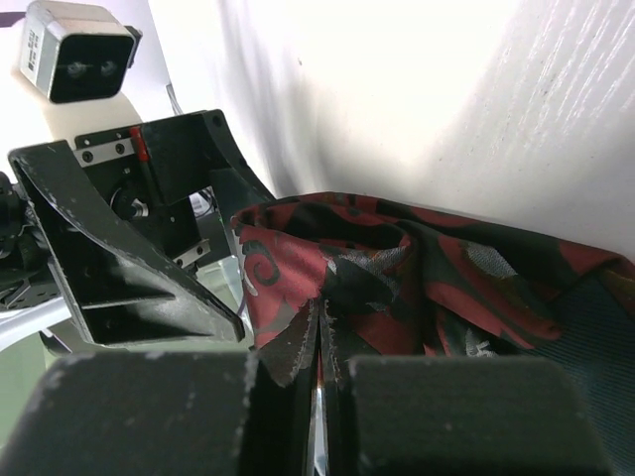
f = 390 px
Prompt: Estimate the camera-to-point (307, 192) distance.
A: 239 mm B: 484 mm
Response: A

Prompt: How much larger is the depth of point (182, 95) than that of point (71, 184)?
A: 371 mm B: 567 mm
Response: A

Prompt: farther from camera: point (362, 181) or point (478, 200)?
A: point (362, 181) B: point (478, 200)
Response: A

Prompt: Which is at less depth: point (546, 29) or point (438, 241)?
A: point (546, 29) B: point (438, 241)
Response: A

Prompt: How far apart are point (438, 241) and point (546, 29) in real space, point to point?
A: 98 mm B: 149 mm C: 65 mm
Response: C

